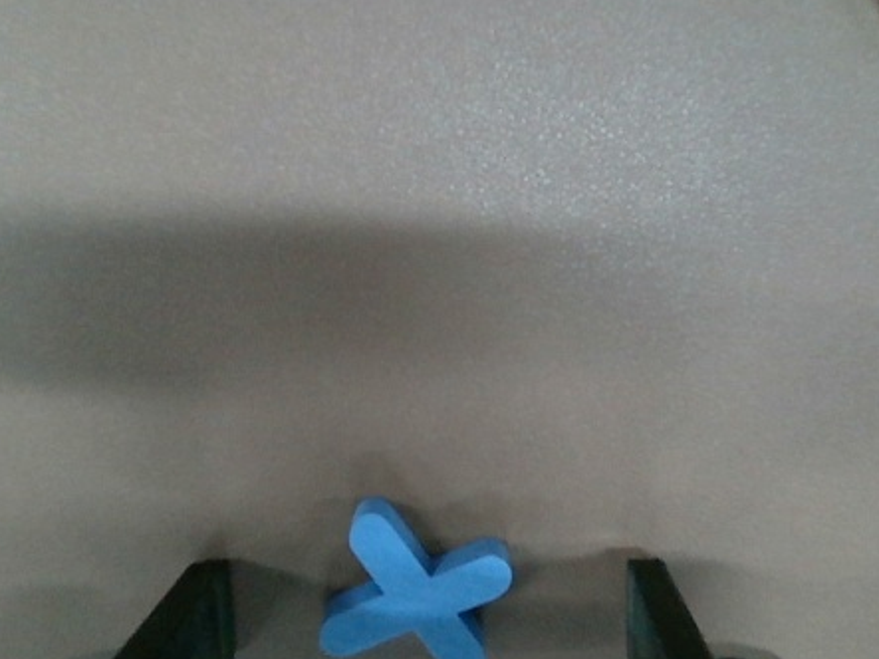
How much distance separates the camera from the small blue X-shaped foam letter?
Close to 13.9 cm.
